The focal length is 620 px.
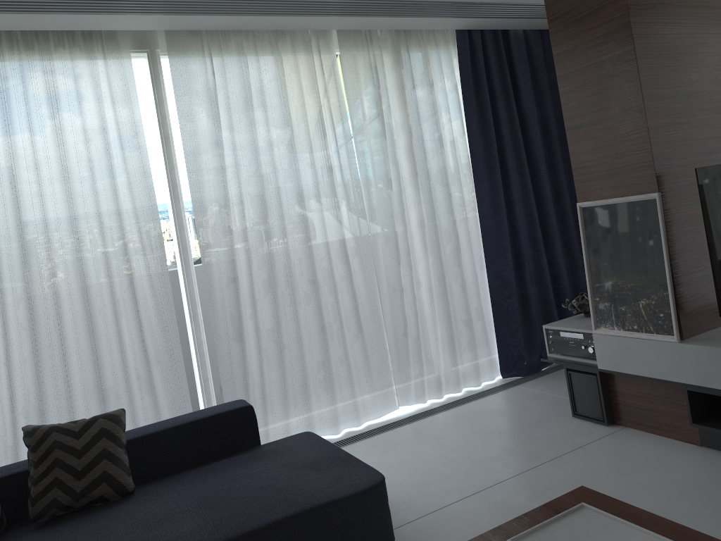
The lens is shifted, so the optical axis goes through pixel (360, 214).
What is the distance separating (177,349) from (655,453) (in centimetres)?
253

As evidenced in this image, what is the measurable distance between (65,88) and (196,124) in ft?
2.35

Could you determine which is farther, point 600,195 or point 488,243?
point 488,243

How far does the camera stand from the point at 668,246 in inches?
115

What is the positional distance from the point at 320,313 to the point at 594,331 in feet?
5.23

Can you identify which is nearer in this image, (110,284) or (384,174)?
(110,284)

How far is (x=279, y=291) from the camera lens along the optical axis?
3790 millimetres

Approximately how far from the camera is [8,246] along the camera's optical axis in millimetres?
3234

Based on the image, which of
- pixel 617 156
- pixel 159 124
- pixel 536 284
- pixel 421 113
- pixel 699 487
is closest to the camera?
pixel 699 487

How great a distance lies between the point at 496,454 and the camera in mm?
3209

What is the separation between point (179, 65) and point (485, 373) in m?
2.93

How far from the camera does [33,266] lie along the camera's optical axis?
3232mm

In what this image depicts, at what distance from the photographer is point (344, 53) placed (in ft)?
13.6

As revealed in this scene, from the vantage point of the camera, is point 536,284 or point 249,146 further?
point 536,284

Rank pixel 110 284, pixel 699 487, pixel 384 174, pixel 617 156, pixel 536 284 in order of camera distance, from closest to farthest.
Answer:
pixel 699 487
pixel 617 156
pixel 110 284
pixel 384 174
pixel 536 284

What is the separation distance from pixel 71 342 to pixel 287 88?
195 centimetres

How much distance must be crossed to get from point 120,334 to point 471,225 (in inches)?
97.5

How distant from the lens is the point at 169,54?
361 cm

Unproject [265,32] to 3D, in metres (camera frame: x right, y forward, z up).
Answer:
(-0.59, 3.88, 1.14)

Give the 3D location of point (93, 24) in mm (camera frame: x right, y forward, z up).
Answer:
(-1408, 3287, 1007)

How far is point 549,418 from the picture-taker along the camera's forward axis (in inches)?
141

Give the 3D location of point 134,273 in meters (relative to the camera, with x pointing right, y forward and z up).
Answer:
(-1.25, 3.44, -0.32)

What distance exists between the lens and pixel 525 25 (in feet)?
15.4
